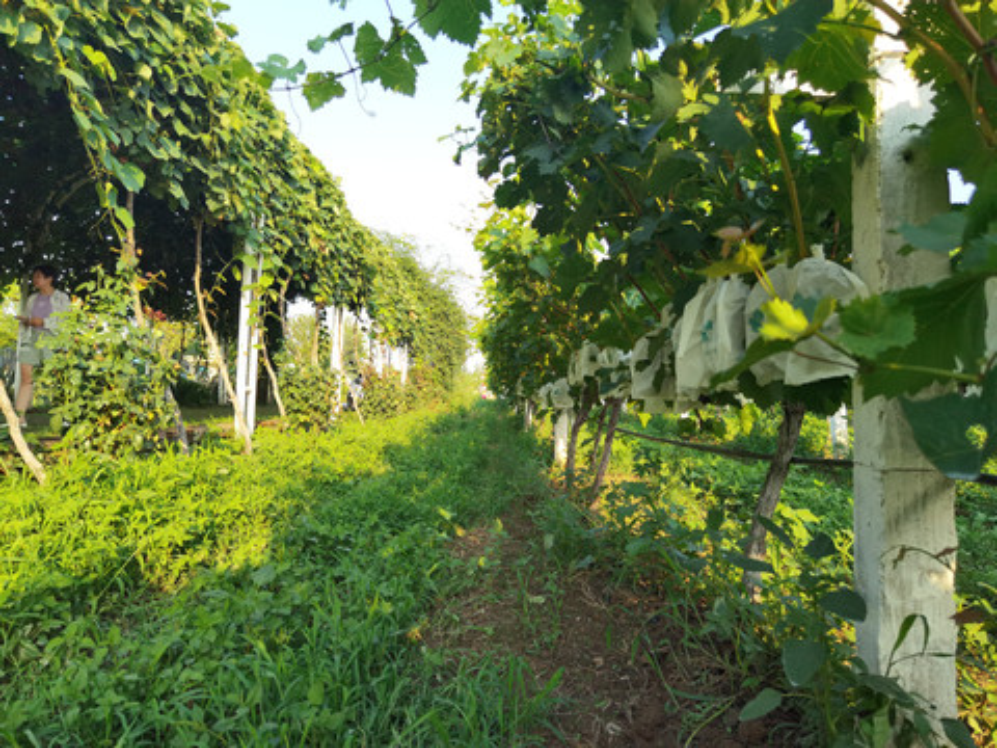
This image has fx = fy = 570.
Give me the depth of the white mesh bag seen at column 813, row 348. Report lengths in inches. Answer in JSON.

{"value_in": 42}

